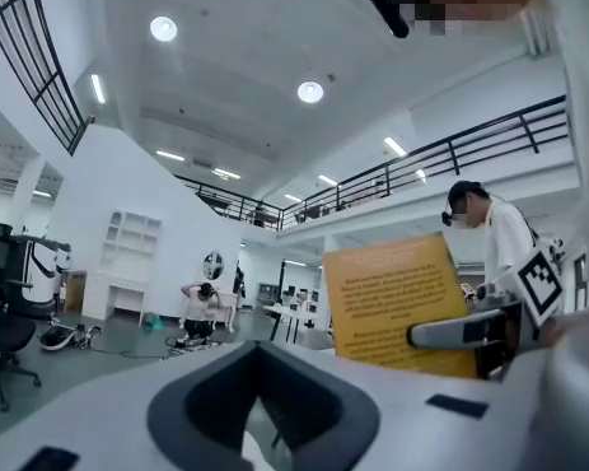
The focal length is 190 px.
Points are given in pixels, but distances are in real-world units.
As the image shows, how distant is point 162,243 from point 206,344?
201.3 centimetres

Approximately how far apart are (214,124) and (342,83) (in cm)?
409.8

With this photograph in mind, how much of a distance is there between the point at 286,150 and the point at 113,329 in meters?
6.961

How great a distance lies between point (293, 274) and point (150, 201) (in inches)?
262.73

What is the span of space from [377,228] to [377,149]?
3576mm

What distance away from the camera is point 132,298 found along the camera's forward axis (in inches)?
102.62

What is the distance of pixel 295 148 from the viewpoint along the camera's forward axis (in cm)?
648.5

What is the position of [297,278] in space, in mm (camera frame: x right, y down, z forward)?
(141, 1949, 8683)

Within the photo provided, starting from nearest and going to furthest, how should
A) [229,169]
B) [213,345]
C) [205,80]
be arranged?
[213,345], [205,80], [229,169]

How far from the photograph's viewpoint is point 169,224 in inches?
122.68

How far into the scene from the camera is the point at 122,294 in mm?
2495

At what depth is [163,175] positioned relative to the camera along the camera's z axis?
315.1 cm

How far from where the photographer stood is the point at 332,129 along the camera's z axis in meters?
5.317

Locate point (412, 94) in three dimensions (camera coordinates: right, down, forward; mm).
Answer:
(2742, -3119, 3577)

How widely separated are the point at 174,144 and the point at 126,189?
470.2 cm

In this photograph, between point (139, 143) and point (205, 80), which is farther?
point (139, 143)

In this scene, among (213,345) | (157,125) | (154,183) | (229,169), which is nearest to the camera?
(213,345)

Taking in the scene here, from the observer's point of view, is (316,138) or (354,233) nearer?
(354,233)

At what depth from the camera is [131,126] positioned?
442.3 cm

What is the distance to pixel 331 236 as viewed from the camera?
4410 millimetres

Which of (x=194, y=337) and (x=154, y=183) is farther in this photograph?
(x=154, y=183)

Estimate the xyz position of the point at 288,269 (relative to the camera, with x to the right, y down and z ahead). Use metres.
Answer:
(-0.266, 1.501, 8.458)

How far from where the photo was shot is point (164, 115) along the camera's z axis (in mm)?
4904
